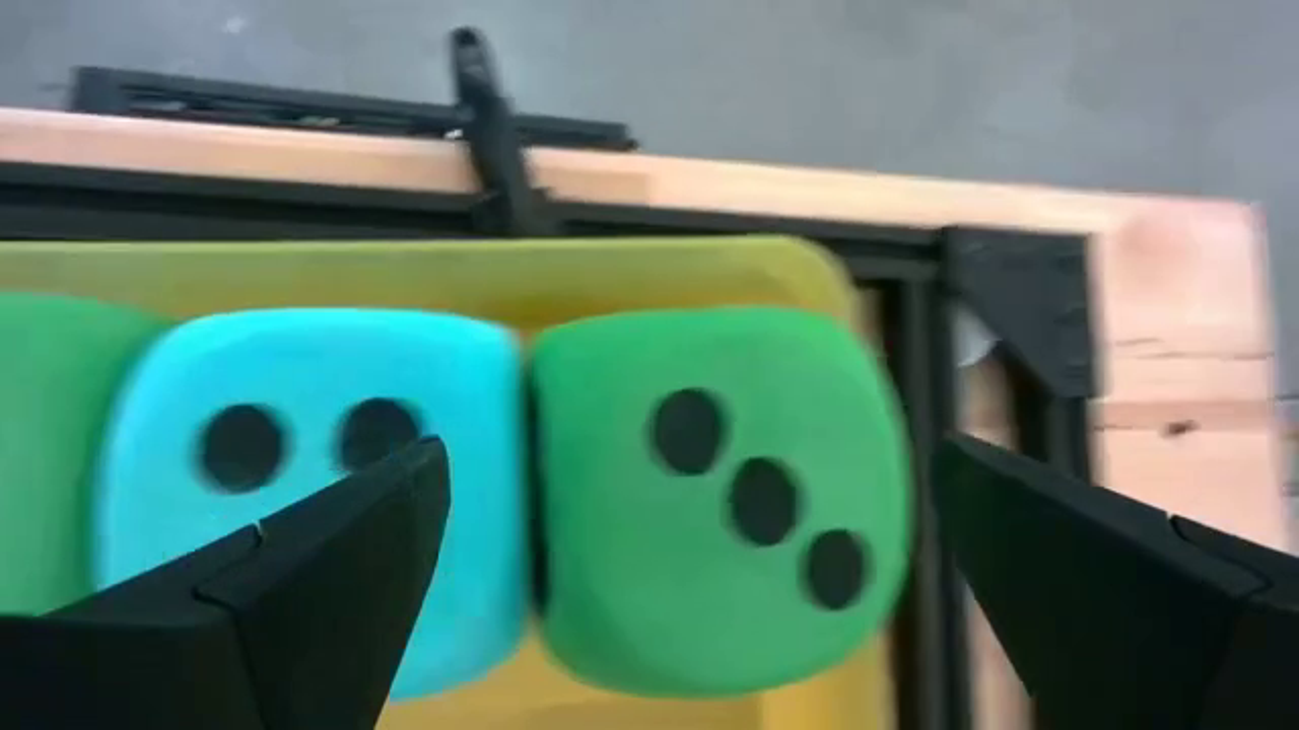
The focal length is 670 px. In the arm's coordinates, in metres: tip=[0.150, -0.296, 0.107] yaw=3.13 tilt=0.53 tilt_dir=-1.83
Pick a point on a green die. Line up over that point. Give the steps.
Green die: at (723, 477)
Going straight down, the gripper lands at: (680, 474)
Gap right in the image ≈ 0.009 m
Gap up in the image ≈ -0.001 m
Image right, in the arm's axes = (cos(yaw), sin(yaw)) = (cos(3.13), sin(3.13)) = (-1.000, 0.012)
Image up, in the arm's axes = (-sin(yaw), cos(yaw)) = (-0.012, -1.000)
Move = gap right × image right + gap up × image up = 0.009 × (-1.000, 0.012) + (-0.001) × (-0.012, -1.000) = (-0.009, 0.001) m
New position = tip + move = (0.150, -0.296) + (-0.009, 0.001) = (0.141, -0.295) m
Distance to move = √((-0.009)² + 0.001²) = 0.009 m
Lined up already (within 0.02 m)? 0.009 < 0.02, so yes
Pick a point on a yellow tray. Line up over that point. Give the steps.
Yellow tray: at (530, 284)
Going straight down, the gripper lands at: (680, 474)
Gap right in the image ≈ -0.032 m
Gap up in the image ≈ 0.046 m
Image right, in the arm's axes = (cos(yaw), sin(yaw)) = (cos(3.13), sin(3.13)) = (-1.000, 0.012)
Image up, in the arm's axes = (-sin(yaw), cos(yaw)) = (-0.012, -1.000)
Move = gap right × image right + gap up × image up = -0.032 × (-1.000, 0.012) + 0.046 × (-0.012, -1.000) = (0.031, -0.046) m
New position = tip + move = (0.150, -0.296) + (0.031, -0.046) = (0.181, -0.342) m
Distance to move = √(0.031² + (-0.046)²) = 0.055 m
Lined up already (within 0.02 m)? 0.055 ≥ 0.02, so no
